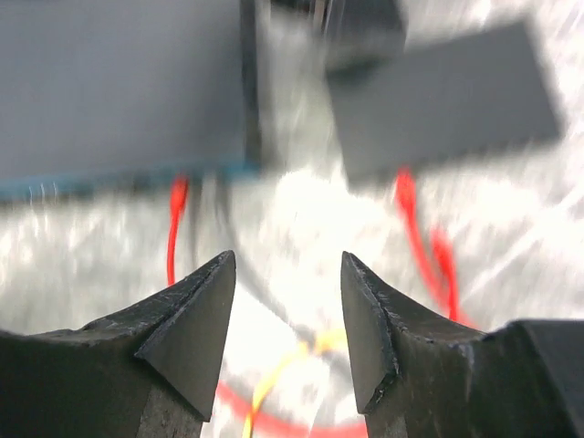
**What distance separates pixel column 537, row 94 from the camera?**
25.5 cm

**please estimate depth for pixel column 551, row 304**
25.6 cm

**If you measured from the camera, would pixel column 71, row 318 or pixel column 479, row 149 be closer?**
pixel column 479, row 149

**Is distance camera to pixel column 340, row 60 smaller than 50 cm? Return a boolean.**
true

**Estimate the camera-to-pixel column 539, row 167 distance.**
27.1 cm

